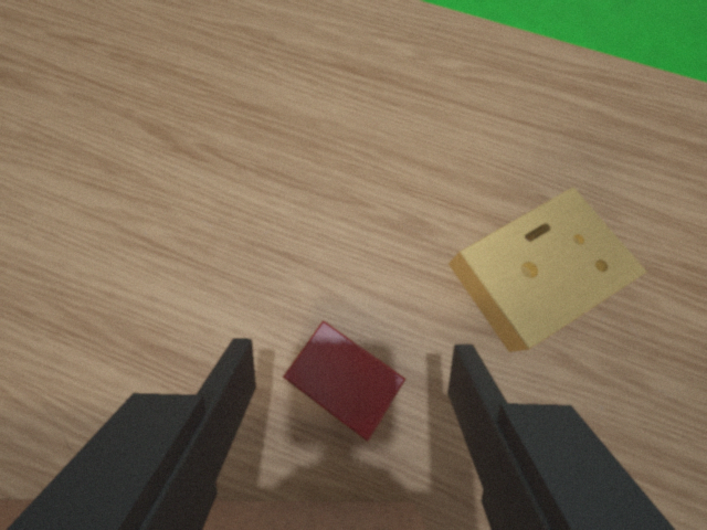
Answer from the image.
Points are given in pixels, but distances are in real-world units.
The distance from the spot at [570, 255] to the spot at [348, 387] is 11.8 cm.
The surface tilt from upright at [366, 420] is 90°.
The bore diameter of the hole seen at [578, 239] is 0.5 cm.
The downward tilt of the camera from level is 72°.
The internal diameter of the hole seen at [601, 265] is 0.6 cm.
